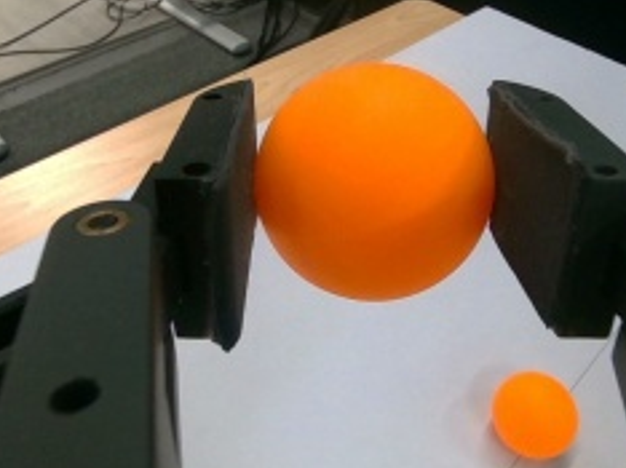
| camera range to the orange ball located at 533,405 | 27.2 centimetres. |
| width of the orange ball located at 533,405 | 3.8 centimetres. |
